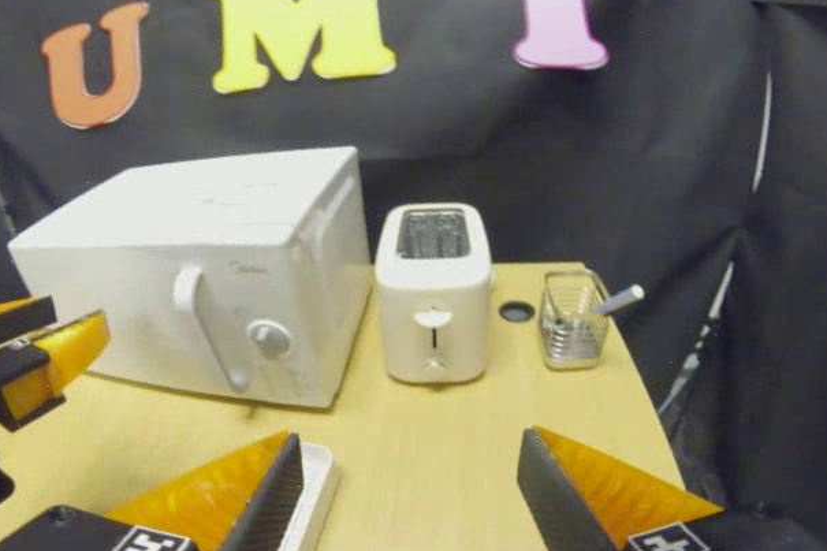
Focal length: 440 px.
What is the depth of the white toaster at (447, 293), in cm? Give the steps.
Physical span ≈ 12.1 cm
Edges: (376, 293), (490, 293)
Span in the image = 490 − 376 = 114 px
Distance from the camera = focal length × physical span / span in the image = 440 × 12.1 / 114 = 46.7 cm
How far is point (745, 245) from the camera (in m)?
0.692
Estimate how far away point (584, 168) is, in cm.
74.7
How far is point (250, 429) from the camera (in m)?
0.470
